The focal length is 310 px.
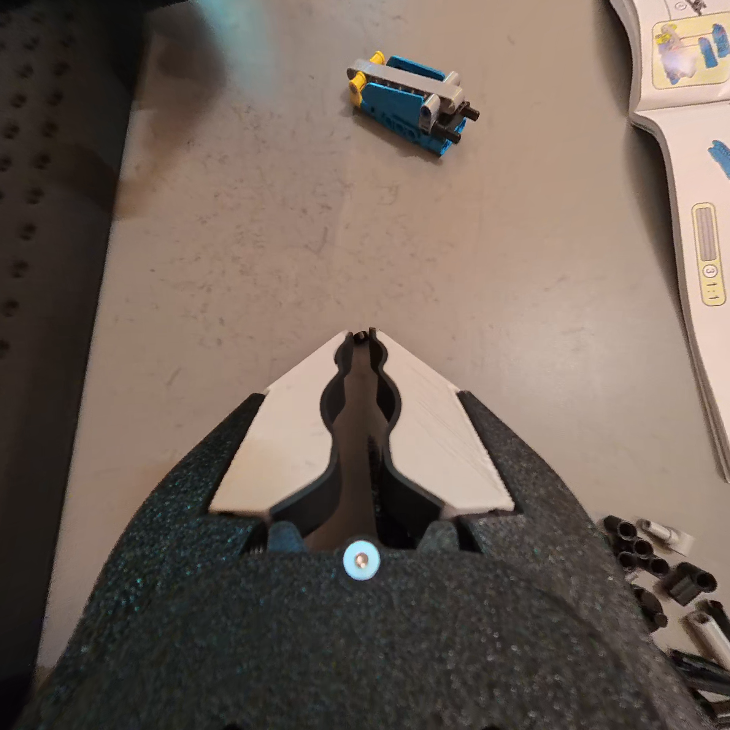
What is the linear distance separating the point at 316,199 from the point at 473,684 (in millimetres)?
194

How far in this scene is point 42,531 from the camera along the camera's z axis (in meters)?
0.145

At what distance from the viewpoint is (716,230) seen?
0.139m

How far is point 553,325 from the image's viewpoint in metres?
0.148

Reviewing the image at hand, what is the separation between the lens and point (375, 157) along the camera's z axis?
0.175m

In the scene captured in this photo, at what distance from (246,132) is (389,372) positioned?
184 mm

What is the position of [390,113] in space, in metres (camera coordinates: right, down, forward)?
(0.014, -0.138, 0.167)

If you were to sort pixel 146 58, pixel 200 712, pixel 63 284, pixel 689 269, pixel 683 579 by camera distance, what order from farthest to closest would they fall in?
pixel 146 58
pixel 63 284
pixel 689 269
pixel 683 579
pixel 200 712

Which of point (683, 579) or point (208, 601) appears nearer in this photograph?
point (208, 601)

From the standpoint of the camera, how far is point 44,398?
0.150 m

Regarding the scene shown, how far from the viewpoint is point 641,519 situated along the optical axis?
0.422ft

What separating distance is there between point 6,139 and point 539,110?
0.989 ft

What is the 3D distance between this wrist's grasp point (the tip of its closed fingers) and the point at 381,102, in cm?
12.8

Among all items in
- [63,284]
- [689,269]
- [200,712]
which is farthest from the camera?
[63,284]

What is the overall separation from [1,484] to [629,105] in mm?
364

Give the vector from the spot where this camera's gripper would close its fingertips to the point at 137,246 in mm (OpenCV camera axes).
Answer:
(-131, -54, 26)

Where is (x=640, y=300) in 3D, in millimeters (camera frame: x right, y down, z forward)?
(131, -30, 146)

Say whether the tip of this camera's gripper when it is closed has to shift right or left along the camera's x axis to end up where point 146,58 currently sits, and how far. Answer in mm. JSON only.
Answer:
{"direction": "left", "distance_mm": 144}

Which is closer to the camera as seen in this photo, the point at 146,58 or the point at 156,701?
the point at 156,701

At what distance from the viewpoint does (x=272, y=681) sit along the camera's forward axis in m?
0.040

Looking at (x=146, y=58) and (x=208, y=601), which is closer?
(x=208, y=601)

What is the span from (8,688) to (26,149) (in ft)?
0.876

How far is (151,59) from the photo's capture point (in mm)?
204

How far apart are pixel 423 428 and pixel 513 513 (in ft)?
0.091

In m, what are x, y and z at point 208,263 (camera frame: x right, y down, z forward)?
(-0.088, -0.057, 0.172)

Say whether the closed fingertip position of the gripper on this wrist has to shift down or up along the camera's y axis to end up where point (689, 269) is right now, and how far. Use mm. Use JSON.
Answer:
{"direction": "up", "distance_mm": 28}

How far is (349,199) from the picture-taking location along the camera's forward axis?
171mm
